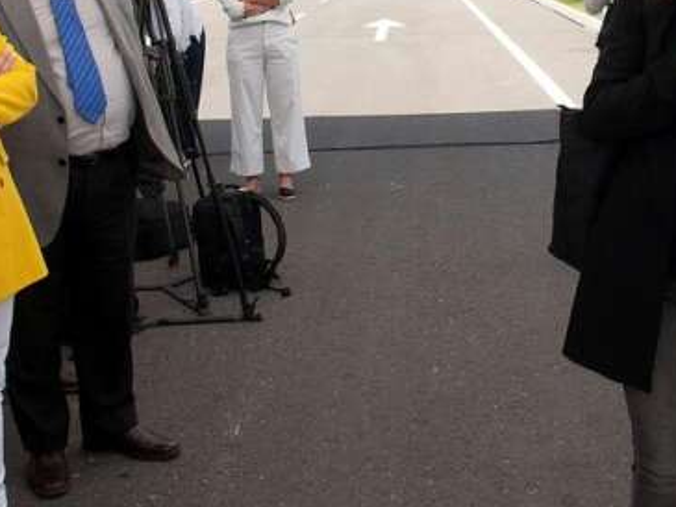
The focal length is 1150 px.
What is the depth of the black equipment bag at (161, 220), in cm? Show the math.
Endpoints: (160, 179), (160, 259)
Physical size ≈ 37.5 cm
Apparent size = 259 - 179 = 80 px
Depth = focal length · physical size / apparent size = 1150 · 37.5 / 80 = 539.1 cm
